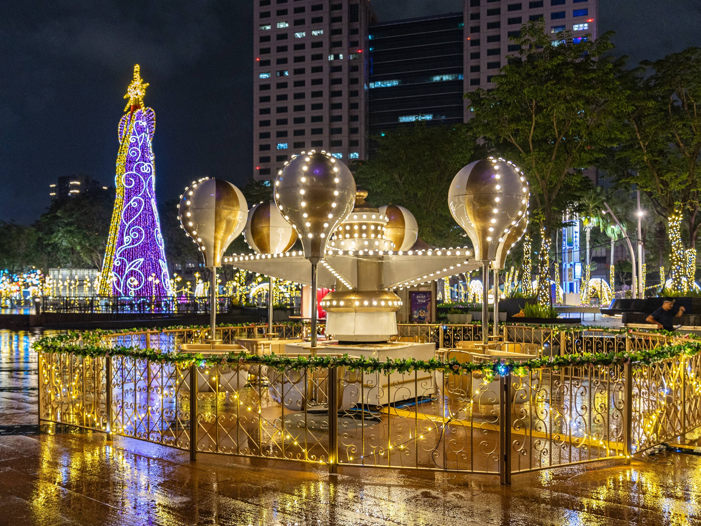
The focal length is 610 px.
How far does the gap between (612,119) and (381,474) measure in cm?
2047

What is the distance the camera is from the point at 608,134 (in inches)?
905

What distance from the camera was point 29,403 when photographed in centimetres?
1146

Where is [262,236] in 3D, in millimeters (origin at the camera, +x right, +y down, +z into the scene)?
(-1930, -579, 13386)

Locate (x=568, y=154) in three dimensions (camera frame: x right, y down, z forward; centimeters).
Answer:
(854, -425, 2364)

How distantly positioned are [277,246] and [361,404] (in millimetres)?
6463

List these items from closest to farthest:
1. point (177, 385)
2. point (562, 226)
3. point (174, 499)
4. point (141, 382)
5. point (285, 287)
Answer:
point (174, 499) < point (177, 385) < point (141, 382) < point (562, 226) < point (285, 287)

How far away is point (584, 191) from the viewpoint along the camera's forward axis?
28626 millimetres

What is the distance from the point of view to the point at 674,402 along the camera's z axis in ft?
26.2

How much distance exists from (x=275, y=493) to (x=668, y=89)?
26814 millimetres

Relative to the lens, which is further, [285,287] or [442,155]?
[285,287]

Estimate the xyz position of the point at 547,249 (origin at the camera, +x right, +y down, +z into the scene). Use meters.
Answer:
(8.30, -0.56, 25.49)

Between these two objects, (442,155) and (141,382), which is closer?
(141,382)

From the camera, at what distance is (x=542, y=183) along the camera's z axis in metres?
24.2

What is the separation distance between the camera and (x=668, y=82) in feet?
85.8

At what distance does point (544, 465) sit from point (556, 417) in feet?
11.3

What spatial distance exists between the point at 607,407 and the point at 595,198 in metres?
53.0

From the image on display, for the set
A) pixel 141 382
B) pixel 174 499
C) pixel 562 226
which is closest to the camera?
pixel 174 499

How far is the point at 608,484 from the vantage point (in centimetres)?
627

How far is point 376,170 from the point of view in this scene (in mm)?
32604

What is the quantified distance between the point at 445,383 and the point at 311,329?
3.21m

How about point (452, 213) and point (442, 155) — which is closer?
point (452, 213)

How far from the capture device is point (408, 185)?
3210cm
